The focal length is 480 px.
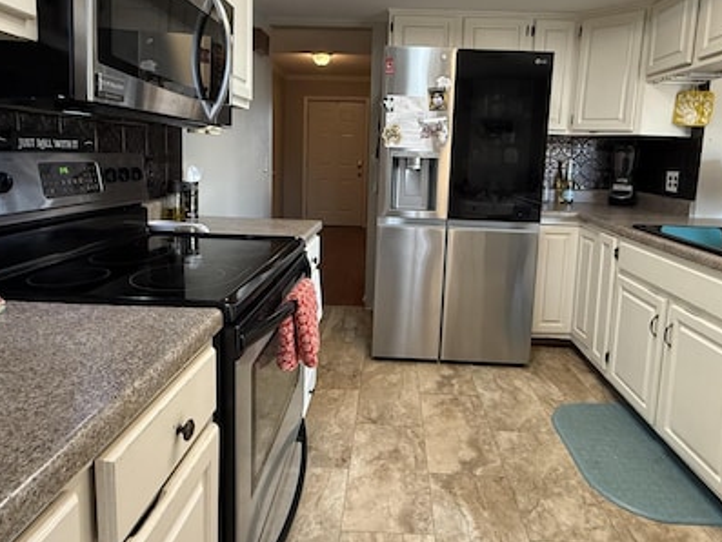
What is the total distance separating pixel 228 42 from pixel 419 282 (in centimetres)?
170

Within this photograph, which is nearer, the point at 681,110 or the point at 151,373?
the point at 151,373

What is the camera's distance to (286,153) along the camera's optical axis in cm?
692

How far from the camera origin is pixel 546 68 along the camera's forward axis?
241 cm

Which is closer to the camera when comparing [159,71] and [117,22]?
[117,22]

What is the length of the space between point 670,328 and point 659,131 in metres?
1.37

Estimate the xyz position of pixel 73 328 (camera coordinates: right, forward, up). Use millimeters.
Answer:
(-450, 807, -83)

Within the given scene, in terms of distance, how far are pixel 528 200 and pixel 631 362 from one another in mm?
942

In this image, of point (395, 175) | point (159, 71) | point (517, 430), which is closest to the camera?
point (159, 71)

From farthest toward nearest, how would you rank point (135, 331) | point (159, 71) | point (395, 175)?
point (395, 175)
point (159, 71)
point (135, 331)

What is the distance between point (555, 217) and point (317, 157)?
15.6ft

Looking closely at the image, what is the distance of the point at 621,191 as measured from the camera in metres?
3.00

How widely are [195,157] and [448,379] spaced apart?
1.71 m

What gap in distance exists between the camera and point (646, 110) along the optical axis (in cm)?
263

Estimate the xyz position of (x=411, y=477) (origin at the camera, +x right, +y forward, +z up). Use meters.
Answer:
(0.19, 1.87, -0.74)

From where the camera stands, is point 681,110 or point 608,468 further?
point 681,110

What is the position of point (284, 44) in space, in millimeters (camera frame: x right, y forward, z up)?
(-644, 3958, 1947)

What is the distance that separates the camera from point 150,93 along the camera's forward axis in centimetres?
105

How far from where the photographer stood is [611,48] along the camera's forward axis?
8.81ft

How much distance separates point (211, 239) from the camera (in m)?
1.64

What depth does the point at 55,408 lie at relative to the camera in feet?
1.90

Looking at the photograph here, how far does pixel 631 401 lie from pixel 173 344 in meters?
2.12

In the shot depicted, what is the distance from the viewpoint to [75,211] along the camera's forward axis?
1.32m
